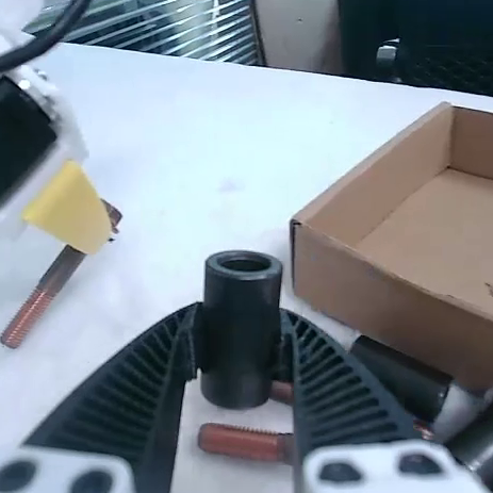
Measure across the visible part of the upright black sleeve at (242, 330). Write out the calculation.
Real size ≈ 2.0 cm
Edges: (203, 328), (280, 332)
Apparent size = √((280 − 203)² + (332 − 328)²) = 77 px
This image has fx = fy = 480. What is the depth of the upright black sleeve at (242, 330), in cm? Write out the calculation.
Depth = focal length × real size / apparent size = 480 × 2.0 / 77 = 12.5 cm
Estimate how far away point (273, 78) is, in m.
0.459
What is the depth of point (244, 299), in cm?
11.5
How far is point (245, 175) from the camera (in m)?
0.325
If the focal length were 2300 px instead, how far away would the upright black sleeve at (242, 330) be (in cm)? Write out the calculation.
Depth = focal length × real size / apparent size = 2300 × 2.0 / 77 = 59.7 cm
